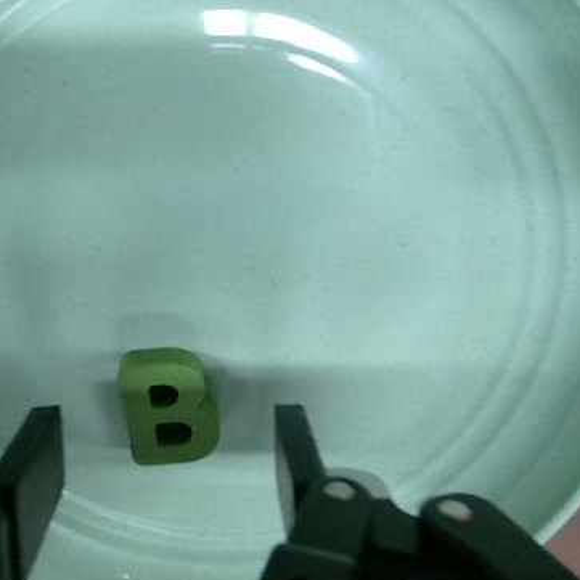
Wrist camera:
Is the plate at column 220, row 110 located on the left relative to the gripper in this image? True or false? False.
vertical distance from gripper axis to the plate (end-effector frame)? Tell me briefly. 84 mm up in the tool frame.
